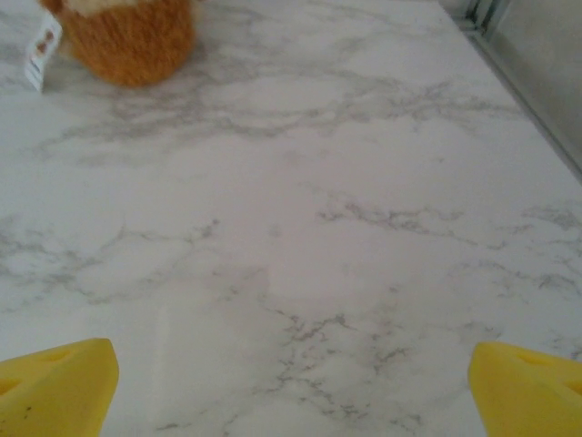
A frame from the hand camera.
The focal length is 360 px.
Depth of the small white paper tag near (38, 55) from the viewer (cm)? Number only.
27.0
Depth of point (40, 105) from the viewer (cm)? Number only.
26.9
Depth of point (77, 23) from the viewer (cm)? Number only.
24.7
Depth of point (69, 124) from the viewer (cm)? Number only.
25.9
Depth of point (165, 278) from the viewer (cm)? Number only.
19.2
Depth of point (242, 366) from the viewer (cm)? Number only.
16.8
